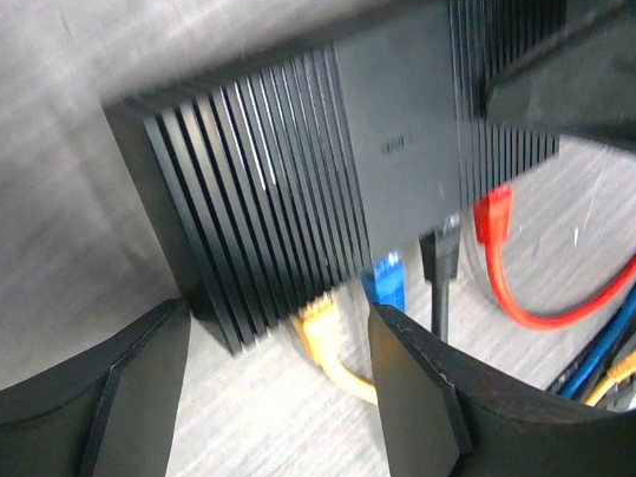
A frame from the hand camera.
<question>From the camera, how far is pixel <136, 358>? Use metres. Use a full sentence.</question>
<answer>Pixel <136, 358> lies at roughly 0.097 m from the camera.</answer>
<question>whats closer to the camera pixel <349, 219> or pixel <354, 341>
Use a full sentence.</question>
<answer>Weighing pixel <349, 219> against pixel <354, 341> for camera distance, the nearer is pixel <349, 219>.</answer>
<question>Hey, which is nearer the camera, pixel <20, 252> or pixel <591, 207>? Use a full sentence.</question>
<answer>For pixel <20, 252> versus pixel <591, 207>, closer to the camera is pixel <20, 252>.</answer>
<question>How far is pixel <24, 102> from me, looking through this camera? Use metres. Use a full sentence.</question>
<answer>From the viewpoint of this photo, pixel <24, 102> is 0.109 m away.</answer>
